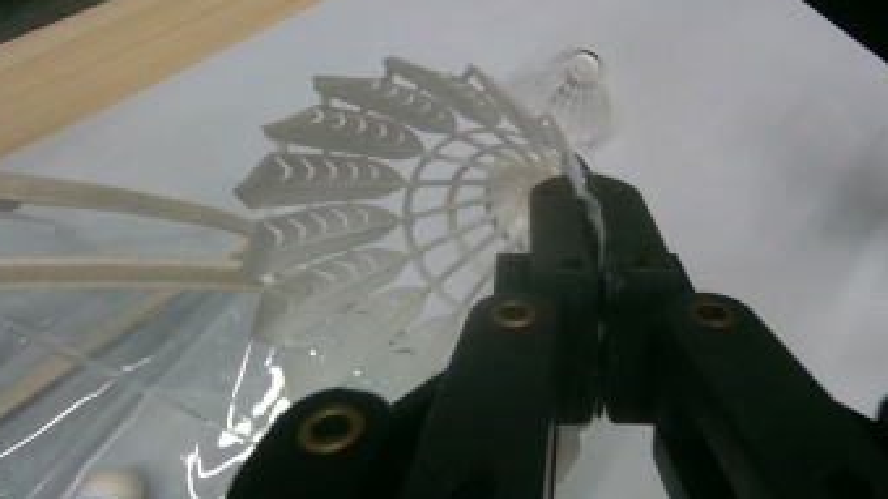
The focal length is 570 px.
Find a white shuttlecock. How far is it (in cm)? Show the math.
Position in the image: (568, 95)
Endpoints: (551, 71), (610, 130)
Span in pixels = √((610 − 551)² + (130 − 71)²) = 83 px
True span ≈ 6.7 cm
Distance from the camera = focal length × true span ÷ span in pixels = 570 × 6.7 ÷ 83 = 46.0 cm
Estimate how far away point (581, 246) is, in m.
0.09
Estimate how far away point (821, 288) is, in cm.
41.2
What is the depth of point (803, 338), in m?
0.39
